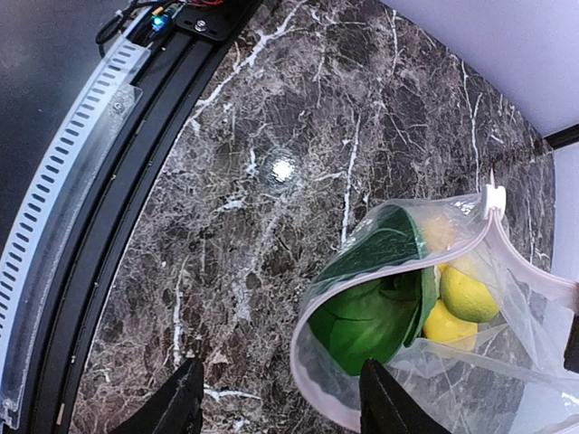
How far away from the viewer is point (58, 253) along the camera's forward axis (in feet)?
0.81

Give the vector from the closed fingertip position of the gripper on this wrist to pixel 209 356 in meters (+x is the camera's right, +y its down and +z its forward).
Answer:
(-0.070, 0.084, 0.183)

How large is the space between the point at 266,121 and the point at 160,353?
265mm

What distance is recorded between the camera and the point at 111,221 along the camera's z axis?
0.884 ft

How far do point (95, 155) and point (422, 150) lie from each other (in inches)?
15.74

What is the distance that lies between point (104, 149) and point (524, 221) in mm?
650

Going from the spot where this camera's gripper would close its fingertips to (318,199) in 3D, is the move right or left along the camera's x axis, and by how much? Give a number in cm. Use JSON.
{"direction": "right", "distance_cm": 4.0}

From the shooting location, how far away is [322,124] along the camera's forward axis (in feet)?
1.15

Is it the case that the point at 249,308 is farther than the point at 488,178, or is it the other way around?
the point at 488,178

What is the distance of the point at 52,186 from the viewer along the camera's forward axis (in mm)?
253

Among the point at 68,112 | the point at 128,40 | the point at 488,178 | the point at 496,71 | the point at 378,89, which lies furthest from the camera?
the point at 496,71

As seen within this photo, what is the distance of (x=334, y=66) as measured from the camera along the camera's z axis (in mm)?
370

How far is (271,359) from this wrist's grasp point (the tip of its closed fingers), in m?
0.22

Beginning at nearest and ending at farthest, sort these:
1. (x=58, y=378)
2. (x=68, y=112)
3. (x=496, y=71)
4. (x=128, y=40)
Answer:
(x=58, y=378) → (x=68, y=112) → (x=128, y=40) → (x=496, y=71)

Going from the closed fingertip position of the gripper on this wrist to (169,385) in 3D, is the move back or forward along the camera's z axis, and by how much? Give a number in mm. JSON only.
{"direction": "back", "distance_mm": 21}

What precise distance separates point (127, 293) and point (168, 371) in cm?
8.6

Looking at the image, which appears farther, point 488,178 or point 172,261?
point 488,178

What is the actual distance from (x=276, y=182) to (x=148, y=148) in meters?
0.14

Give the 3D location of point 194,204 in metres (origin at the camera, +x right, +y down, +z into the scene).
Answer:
(-0.085, -0.012, 0.295)

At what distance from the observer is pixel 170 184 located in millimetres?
291

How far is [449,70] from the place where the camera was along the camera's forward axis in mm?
445

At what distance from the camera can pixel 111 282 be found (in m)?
0.26

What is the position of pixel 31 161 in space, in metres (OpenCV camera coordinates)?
(-0.262, -0.059, 0.248)

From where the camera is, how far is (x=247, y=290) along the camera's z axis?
297mm

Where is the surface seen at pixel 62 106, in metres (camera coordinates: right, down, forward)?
(-0.238, -0.121, 0.265)

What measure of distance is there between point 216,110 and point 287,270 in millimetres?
185
